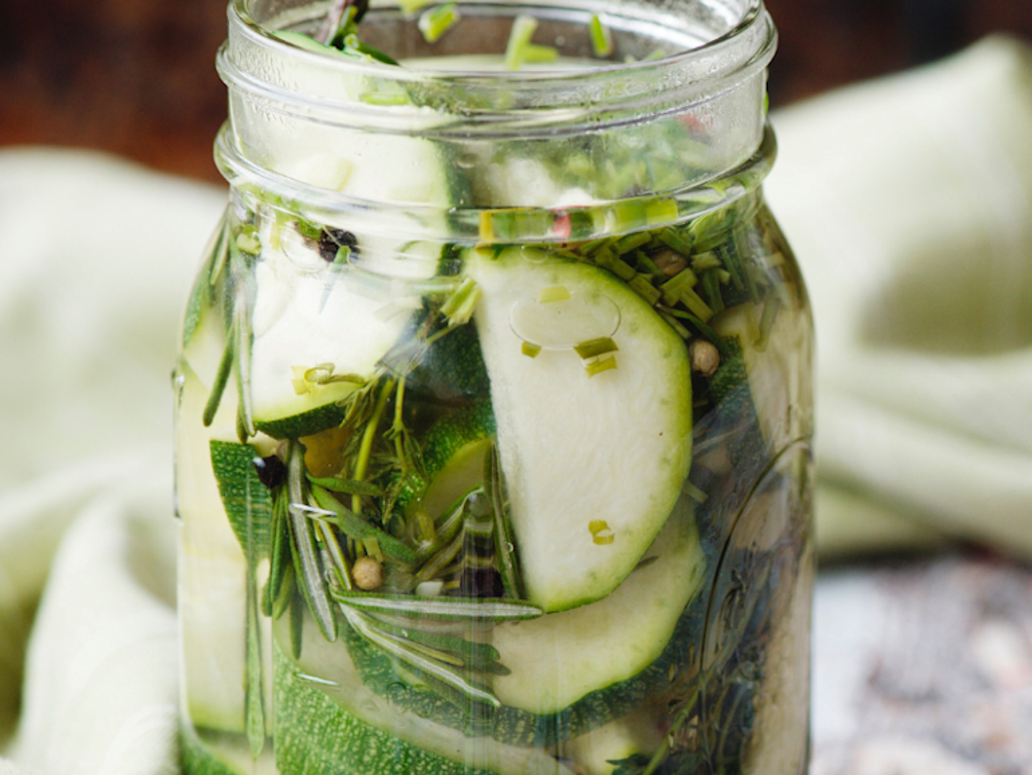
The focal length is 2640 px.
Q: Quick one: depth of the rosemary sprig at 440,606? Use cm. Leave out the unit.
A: 34.1
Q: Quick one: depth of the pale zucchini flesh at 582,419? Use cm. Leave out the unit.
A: 33.7
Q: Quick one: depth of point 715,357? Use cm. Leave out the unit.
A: 34.6
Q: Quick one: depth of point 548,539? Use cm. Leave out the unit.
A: 33.9
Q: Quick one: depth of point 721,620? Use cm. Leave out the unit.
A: 35.9
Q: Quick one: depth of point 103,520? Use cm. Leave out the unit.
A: 47.0
